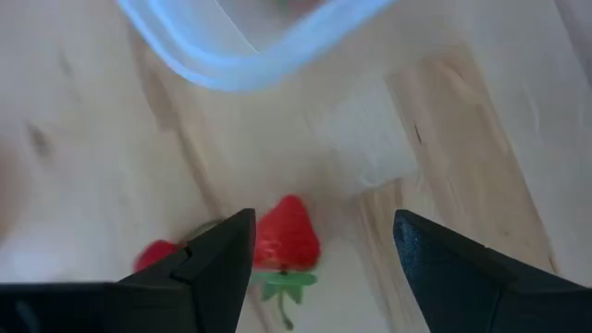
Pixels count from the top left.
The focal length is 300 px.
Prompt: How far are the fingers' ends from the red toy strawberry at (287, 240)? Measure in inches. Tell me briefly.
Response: The separation between the fingertips and the red toy strawberry at (287, 240) measures 0.9 in.

